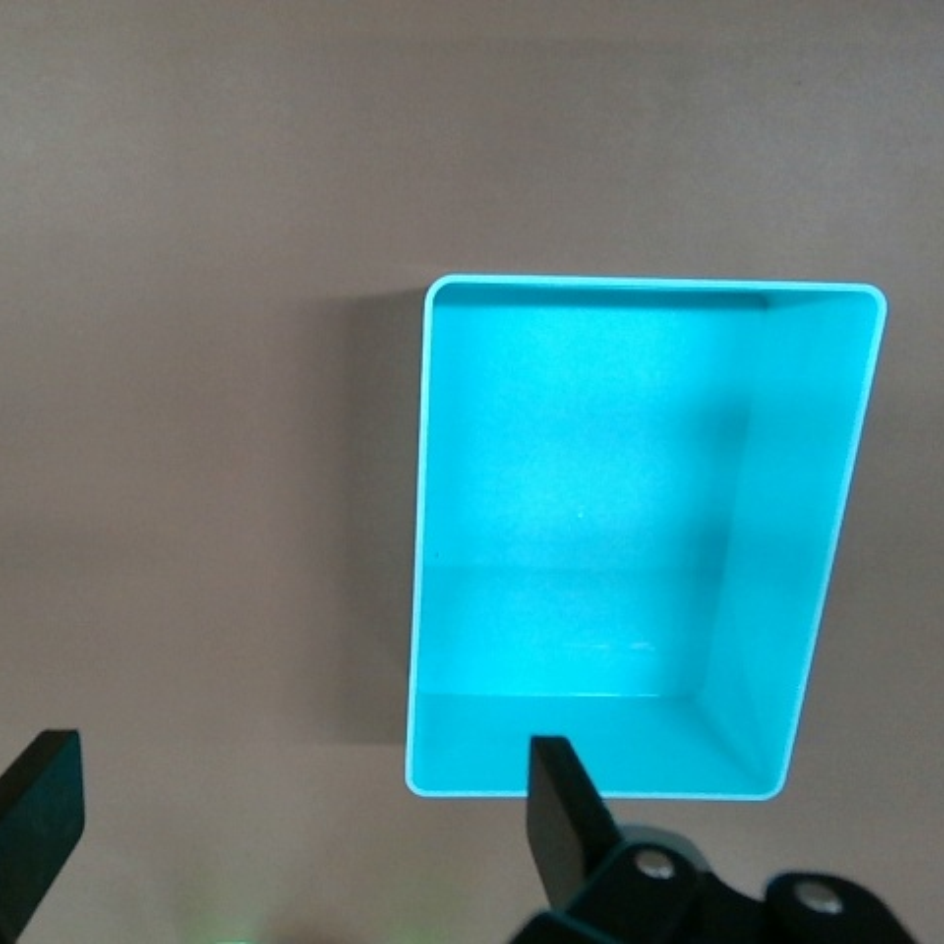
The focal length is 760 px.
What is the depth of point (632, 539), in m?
0.53
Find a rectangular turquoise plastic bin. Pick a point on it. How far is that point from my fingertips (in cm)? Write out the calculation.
Where the fingertips would meet: at (312, 752), depth ≈ 16.4 cm
Rectangular turquoise plastic bin: at (640, 441), depth ≈ 51.1 cm
Ahead = object depth - fingertip depth = 51.1 - 16.4 = 34.7 cm
Right of the fingertips ≈ 19.7 cm
Down from the fingertips ≈ -8.2 cm
Straight-line distance = sqrt(ahead^2 + right^2 + down^2) = sqrt(34.7^2 + 19.7^2 + (-8.2)^2) = 40.7 cm
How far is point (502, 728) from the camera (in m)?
0.53
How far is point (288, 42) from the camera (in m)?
0.45
